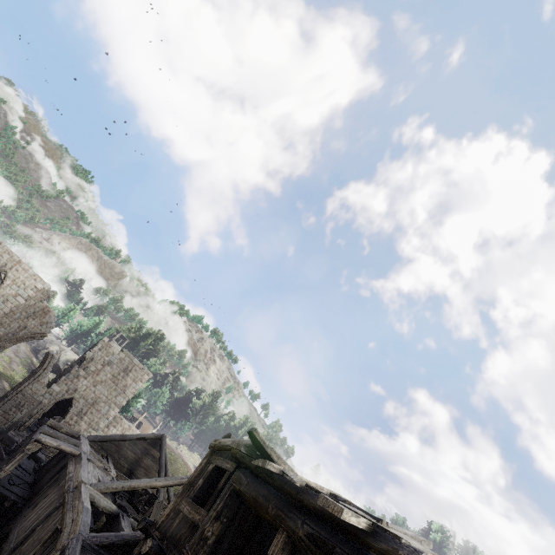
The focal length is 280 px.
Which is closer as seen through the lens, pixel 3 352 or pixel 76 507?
pixel 76 507

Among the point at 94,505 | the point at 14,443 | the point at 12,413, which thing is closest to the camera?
the point at 94,505

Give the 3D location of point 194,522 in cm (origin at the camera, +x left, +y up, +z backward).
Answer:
(210, -621, -704)

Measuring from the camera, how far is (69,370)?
86.1ft

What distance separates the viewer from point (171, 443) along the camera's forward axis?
64062 millimetres

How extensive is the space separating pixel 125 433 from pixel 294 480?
3050 cm

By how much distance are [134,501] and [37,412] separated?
1641 cm

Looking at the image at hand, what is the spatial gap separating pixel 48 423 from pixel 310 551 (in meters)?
22.1

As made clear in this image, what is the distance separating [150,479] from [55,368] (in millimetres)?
52374

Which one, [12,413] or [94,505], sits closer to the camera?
[94,505]

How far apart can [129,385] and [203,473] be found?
80.4ft

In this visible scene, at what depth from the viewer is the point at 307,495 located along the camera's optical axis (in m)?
5.41

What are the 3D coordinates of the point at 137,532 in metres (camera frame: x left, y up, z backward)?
(4.94, -9.00, -9.78)

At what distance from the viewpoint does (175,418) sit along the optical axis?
206 ft

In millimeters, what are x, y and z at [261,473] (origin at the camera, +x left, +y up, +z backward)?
(384, -4682, -6645)

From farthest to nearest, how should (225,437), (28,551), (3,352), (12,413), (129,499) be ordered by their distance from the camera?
(3,352)
(12,413)
(129,499)
(28,551)
(225,437)

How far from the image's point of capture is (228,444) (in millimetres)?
8656

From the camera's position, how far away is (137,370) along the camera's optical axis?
29.3m

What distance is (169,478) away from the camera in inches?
573

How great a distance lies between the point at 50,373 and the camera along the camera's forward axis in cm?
5056

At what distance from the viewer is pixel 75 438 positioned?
19.6m

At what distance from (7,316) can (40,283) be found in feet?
11.8

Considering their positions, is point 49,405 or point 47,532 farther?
point 49,405
